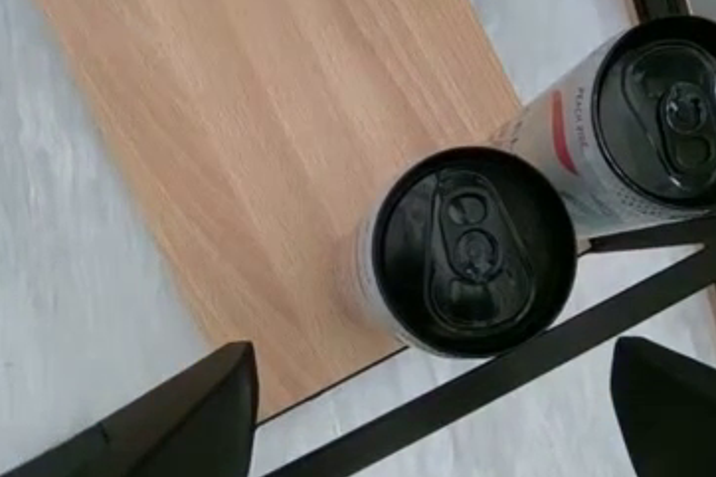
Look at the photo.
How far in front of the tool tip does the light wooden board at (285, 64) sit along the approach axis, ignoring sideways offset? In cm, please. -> Around 23.7 cm.
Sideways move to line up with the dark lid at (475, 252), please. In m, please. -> 0.016 m to the right.
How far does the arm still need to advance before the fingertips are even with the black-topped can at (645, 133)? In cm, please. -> Around 8.0 cm.
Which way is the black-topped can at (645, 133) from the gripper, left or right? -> Right.
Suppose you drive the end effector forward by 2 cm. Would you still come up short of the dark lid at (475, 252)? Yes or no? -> Yes.
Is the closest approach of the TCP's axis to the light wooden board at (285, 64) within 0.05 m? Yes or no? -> No.
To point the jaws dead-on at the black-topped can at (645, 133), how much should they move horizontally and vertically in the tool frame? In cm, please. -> 6.4 cm to the right and 3.0 cm up.
